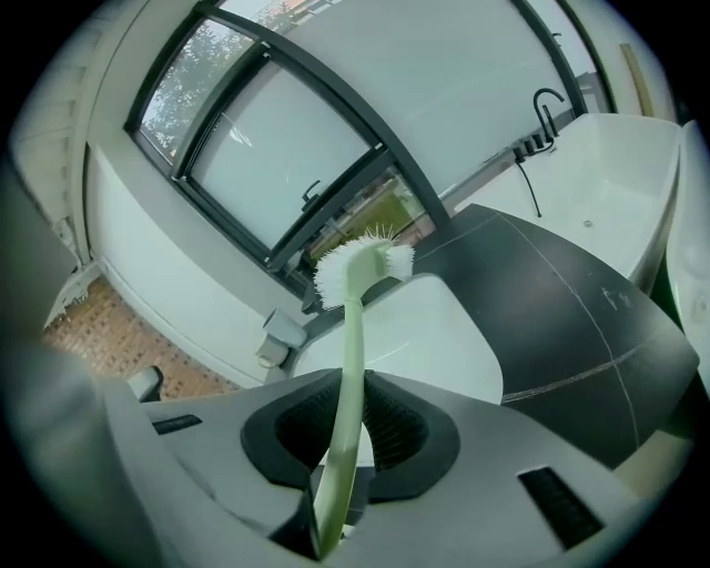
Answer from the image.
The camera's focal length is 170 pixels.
How far off is the point at x=210, y=341 from whoever took this picture? -> Roughly 111.9 centimeters.
What's the depth to the point at x=378, y=149? -> Depth: 72.9 centimeters.
What is the range offset of the point at x=450, y=165 behind the point at x=287, y=340? -> Depth difference is 30.9 centimeters.
is the point at x=297, y=186 nearer to camera compared to the point at x=271, y=230 -> Yes
How far does the point at x=274, y=282 lie from the point of view of this shot? -> Close to 107.7 centimeters.
need distance the point at x=274, y=282 to the point at x=450, y=165 -> My estimate is 136.2 centimeters.
Please give distance of the point at x=210, y=341 from the point at x=287, y=340. -> Somewhere around 119.4 centimeters.
